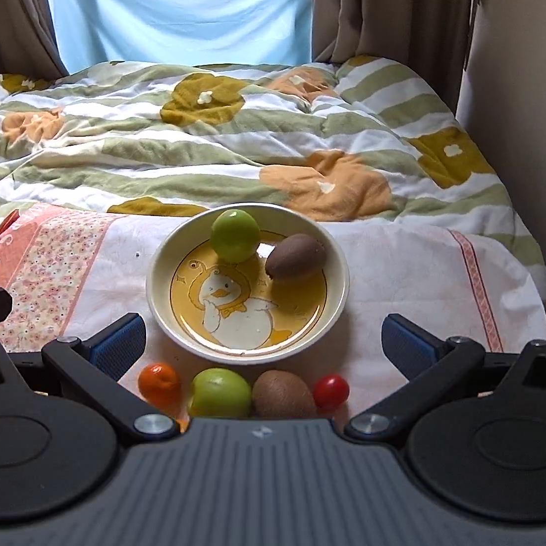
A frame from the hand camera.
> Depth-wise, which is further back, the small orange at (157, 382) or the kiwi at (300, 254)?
kiwi
